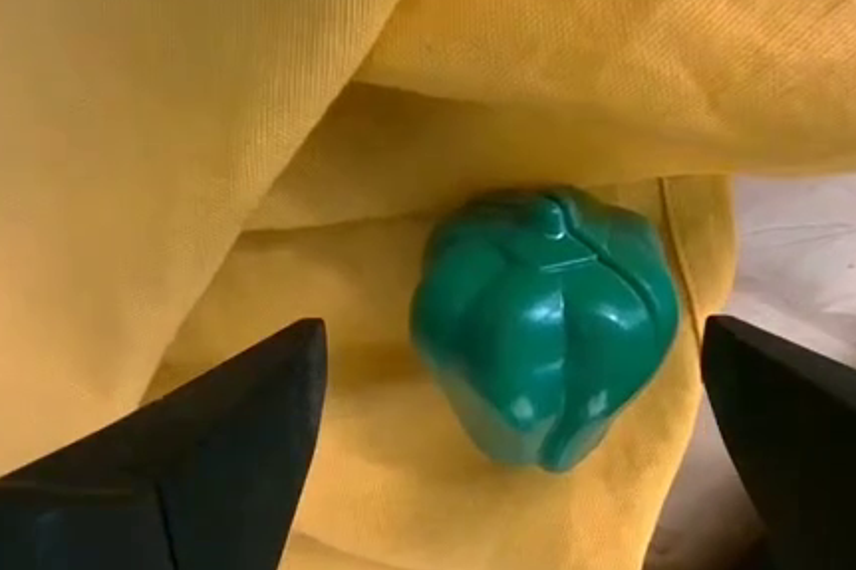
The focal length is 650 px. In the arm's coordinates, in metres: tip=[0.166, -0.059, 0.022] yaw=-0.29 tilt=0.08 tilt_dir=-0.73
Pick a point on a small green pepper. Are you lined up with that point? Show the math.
Small green pepper: at (547, 352)
Spot straight below the gripper: (524, 343)
Gap right in the image ≈ 0.003 m
Gap up in the image ≈ 0.000 m
Image right, in the arm's axes = (cos(yaw), sin(yaw)) = (cos(-0.29), sin(-0.29)) = (0.958, -0.286)
Image up, in the arm's axes = (-sin(yaw), cos(yaw)) = (0.286, 0.958)
Move = gap right · image right + gap up · image up = 0.003 · (0.958, -0.286) + 0.000 · (0.286, 0.958) = (0.003, -0.001) m
Goal = tip + move = (0.166, -0.059) + (0.003, -0.001) = (0.169, -0.060) m
Length of the move = √(0.003² + (-0.001)²) = 0.003 m
Lined up (within 0.02 m)? 0.003 < 0.02, so yes
